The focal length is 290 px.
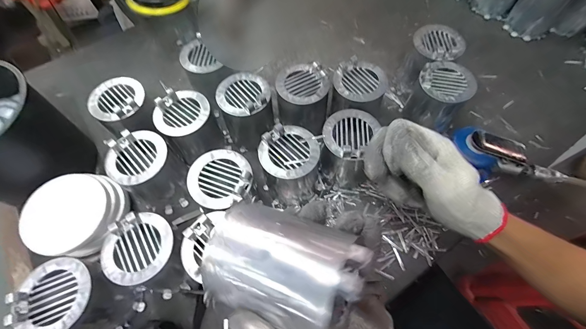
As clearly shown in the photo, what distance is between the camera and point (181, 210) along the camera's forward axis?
490 millimetres

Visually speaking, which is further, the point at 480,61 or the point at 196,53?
the point at 480,61

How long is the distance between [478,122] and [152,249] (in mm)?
607

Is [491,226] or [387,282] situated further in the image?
[387,282]

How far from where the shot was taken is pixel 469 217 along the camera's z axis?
0.28 m

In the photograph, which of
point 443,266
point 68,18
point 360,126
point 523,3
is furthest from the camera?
point 68,18

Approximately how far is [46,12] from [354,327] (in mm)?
2243

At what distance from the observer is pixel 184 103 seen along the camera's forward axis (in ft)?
1.50

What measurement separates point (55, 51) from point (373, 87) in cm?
225.4

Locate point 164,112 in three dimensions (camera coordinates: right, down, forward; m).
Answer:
(-0.202, -0.082, 0.451)

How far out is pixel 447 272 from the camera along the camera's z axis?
1083 millimetres

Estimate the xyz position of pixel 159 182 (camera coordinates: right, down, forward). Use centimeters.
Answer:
(-20.3, 2.8, 43.5)

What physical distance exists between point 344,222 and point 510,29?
743 mm

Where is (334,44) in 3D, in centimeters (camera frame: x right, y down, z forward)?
(9.6, -28.0, 66.3)

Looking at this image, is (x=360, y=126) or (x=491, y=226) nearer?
(x=491, y=226)

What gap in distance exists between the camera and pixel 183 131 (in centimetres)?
43.7

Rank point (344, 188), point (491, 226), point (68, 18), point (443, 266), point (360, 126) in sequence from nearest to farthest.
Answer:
point (491, 226) → point (360, 126) → point (344, 188) → point (443, 266) → point (68, 18)

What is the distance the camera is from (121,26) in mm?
780

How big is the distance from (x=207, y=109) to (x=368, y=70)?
0.27 m

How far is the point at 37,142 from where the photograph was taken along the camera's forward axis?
16.72 inches

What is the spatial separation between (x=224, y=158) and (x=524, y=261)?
38.3 cm

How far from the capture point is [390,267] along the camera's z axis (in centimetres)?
43.8

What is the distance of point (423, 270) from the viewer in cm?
43.7
